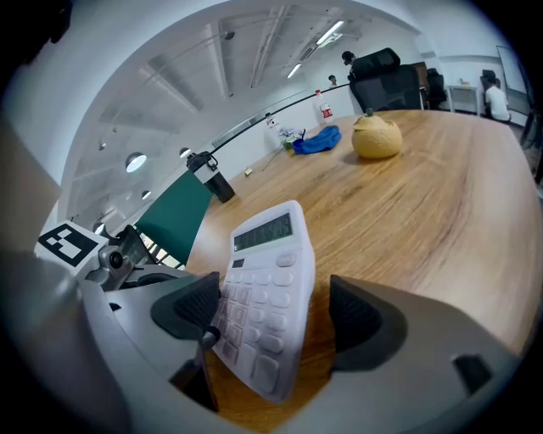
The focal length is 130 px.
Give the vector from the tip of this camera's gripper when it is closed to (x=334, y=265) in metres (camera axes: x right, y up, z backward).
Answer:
(0.067, 0.003, -0.005)

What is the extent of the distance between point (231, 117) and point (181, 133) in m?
2.16

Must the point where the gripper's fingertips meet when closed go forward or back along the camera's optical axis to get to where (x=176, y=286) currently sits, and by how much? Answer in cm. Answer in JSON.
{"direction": "back", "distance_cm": 5.4}

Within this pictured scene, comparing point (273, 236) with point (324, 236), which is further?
point (324, 236)

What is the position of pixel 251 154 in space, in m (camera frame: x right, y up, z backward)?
(-0.134, 0.376, -0.762)

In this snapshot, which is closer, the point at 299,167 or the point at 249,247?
the point at 249,247

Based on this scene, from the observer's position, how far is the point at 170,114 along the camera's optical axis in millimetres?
2929

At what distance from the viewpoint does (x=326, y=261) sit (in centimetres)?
12.0

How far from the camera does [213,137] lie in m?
4.62

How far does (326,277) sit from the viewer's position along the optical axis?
108 mm

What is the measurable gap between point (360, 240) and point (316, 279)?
0.06 m

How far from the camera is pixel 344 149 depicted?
0.946ft

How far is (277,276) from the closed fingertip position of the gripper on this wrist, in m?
0.03

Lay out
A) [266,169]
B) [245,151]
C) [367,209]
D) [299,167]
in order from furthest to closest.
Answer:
[245,151]
[266,169]
[299,167]
[367,209]

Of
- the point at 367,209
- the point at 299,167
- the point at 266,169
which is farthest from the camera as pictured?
the point at 266,169

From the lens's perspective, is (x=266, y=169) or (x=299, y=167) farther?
(x=266, y=169)

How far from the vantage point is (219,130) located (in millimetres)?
4543

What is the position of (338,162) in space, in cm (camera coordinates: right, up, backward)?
(14.4, 11.4, -25.4)

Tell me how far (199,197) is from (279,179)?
701 mm

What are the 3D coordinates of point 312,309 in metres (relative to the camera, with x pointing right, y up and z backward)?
(0.034, -0.083, -0.093)

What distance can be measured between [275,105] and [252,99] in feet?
3.26

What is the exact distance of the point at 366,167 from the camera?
0.19 m

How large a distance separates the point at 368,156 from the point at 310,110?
30.74 inches

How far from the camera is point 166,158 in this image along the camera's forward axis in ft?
14.53

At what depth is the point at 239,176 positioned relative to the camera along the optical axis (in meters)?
0.70

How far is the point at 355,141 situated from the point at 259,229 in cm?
24.5

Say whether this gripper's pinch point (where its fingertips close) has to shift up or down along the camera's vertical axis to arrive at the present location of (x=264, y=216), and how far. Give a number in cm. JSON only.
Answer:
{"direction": "up", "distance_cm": 5.1}
